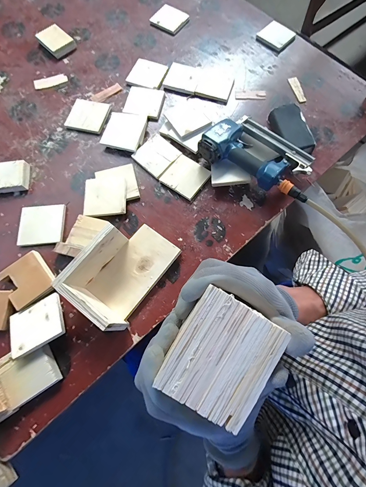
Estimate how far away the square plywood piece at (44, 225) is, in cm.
53.2
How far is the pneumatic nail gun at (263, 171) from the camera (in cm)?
57.1
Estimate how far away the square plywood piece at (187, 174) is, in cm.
58.8
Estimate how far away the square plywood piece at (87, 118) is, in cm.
63.2
